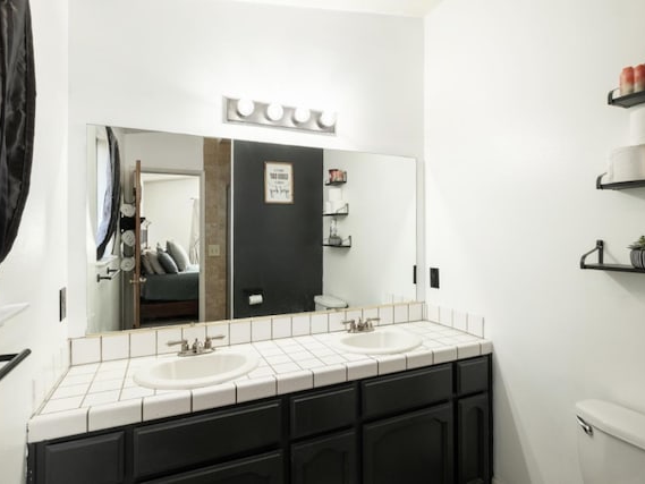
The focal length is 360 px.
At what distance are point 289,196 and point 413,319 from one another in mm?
1071

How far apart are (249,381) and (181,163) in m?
1.08

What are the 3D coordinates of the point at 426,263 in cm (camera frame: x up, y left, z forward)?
(-14, -65, 227)

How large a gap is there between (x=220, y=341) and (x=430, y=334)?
1.10m

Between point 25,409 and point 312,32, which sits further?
point 312,32

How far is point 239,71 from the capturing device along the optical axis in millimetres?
1838

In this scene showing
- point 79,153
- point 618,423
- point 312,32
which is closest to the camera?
point 618,423

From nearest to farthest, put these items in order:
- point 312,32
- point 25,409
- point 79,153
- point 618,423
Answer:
point 25,409
point 618,423
point 79,153
point 312,32

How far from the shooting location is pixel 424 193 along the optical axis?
2.29 m

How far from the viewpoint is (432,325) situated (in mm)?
2153

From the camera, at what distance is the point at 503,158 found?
1.78 m

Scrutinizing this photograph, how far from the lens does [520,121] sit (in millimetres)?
1702

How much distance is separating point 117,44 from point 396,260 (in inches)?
72.2

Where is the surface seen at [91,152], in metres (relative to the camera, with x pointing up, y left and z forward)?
(0.39, 1.02, 1.56)

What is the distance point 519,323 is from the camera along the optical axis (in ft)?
5.64

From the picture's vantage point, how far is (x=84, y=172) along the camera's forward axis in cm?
154

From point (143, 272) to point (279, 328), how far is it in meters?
0.73

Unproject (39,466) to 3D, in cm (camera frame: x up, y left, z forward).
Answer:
(-66, 83, 103)

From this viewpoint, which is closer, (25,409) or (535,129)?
(25,409)

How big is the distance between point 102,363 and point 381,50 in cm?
221

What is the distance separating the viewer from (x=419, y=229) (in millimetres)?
2279

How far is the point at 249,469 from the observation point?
4.13ft

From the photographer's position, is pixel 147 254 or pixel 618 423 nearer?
pixel 618 423
